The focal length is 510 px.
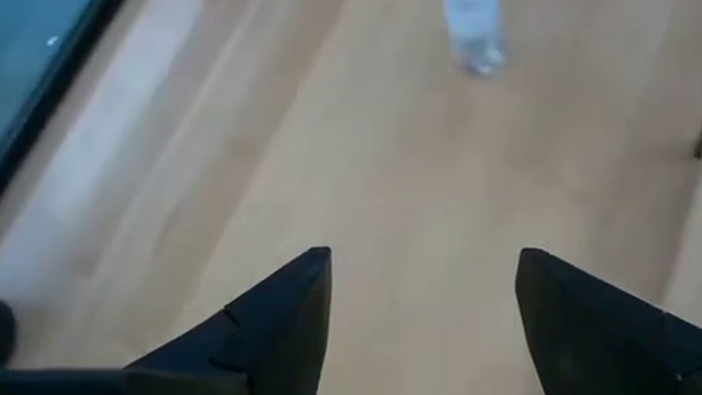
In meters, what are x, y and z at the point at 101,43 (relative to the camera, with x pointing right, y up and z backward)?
(-0.243, 0.151, -0.508)

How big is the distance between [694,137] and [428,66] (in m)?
0.176

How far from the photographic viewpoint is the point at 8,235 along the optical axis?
45.9 centimetres

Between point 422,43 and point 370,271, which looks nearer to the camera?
point 370,271

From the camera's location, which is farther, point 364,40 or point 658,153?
point 364,40

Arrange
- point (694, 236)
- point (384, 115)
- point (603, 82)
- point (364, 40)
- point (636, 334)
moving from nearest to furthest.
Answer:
point (636, 334) < point (694, 236) < point (603, 82) < point (384, 115) < point (364, 40)

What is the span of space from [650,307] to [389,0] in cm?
36.8

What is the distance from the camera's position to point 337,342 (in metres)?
0.322

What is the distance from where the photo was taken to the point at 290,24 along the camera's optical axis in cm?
42.8

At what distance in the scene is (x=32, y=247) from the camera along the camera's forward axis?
17.49 inches

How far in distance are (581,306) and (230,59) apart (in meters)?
0.410

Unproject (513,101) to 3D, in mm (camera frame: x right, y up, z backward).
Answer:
(109, 64, -334)

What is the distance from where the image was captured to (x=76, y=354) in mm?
391

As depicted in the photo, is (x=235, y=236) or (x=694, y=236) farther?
(x=235, y=236)

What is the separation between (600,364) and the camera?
0.073m

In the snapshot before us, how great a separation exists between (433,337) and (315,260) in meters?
0.219

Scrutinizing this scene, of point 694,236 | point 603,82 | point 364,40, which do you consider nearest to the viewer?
point 694,236

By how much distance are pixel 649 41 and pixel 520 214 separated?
0.141 metres

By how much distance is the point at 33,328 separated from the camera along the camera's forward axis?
414mm

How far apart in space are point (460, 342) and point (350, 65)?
0.219 m

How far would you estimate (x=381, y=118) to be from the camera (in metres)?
0.365

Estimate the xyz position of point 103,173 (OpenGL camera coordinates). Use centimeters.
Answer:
(-21.1, 2.0, -44.6)

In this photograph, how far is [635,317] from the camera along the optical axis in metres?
0.072
